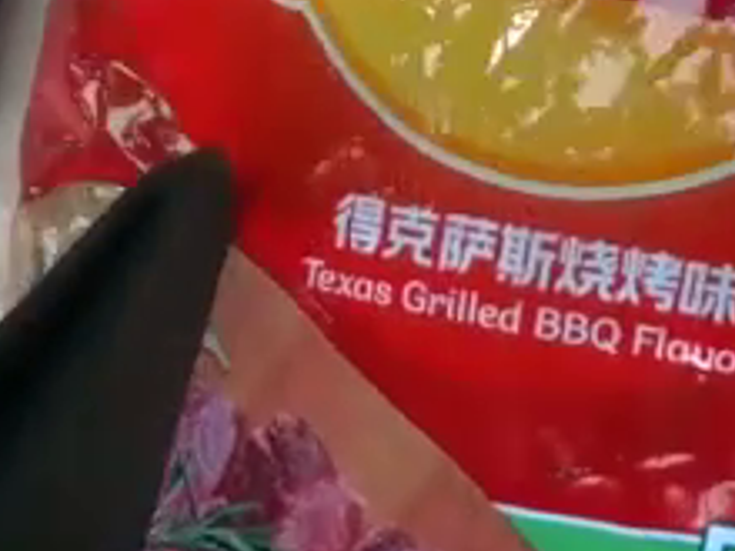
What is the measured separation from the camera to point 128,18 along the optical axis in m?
0.13

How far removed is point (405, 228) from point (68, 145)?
40 mm

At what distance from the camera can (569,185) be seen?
4.90 inches

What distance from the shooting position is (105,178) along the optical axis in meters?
0.13

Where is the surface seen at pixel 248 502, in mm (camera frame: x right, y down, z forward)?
(-13, 26, 133)

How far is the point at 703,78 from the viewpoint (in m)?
0.12

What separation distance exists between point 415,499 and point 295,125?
1.81 inches

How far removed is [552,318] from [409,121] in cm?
2.8

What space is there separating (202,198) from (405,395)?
3.3 centimetres

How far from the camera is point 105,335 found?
9.7cm

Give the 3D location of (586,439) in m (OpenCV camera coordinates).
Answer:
(0.026, 0.019, 0.127)

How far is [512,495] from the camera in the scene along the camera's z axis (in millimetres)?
129

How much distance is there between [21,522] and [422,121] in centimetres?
6.5

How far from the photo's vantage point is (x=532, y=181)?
4.94 inches

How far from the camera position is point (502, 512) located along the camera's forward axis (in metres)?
0.13

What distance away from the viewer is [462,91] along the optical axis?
0.13 metres

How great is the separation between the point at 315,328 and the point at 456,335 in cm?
1.7

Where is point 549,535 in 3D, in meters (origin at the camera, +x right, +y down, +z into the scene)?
(0.022, 0.031, 0.129)
